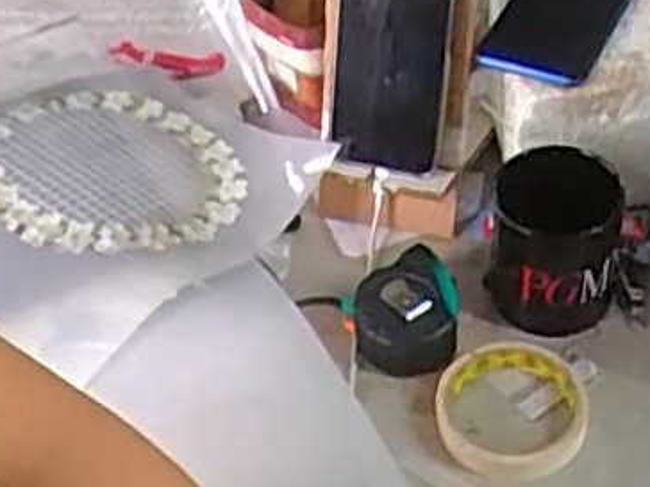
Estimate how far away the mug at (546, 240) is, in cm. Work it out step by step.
Opposite edges: (554, 144), (554, 336)
Physical size ≈ 12.4 cm
Size in the image = 336 − 144 = 192 px
Focal length ≈ 1090 px
Depth = focal length × physical size ÷ size in the image = 1090 × 12.4 ÷ 192 = 70.4 cm
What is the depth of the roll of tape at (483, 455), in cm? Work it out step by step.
Opposite edges: (433, 410), (590, 410)
Physical size ≈ 9.7 cm
Size in the image = 590 − 433 = 157 px
Depth = focal length × physical size ÷ size in the image = 1090 × 9.7 ÷ 157 = 67.3 cm
